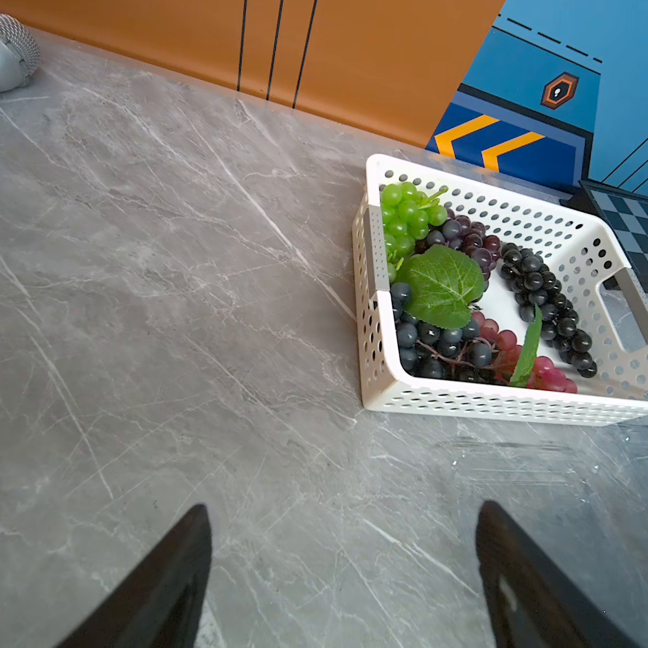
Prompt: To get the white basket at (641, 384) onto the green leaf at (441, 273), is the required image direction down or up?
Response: Up

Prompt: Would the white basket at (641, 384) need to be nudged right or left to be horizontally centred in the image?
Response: Left

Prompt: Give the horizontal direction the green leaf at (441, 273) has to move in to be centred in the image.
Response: Left

